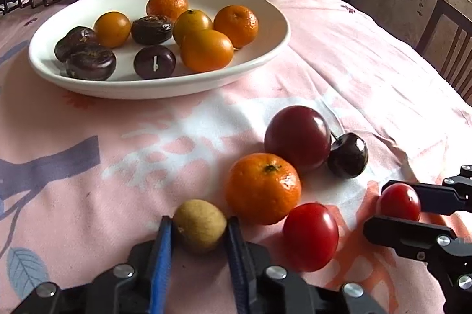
If you stood behind the lens, would the orange mandarin at [263, 188] be on your right compared to the dark cherry at [348, 155]?

No.

If the dark red plum started tipping sideways toward the small tan-green fruit at [199, 230], which side of the dark red plum, left or right as the camera sees it, would need a brace?

Left.

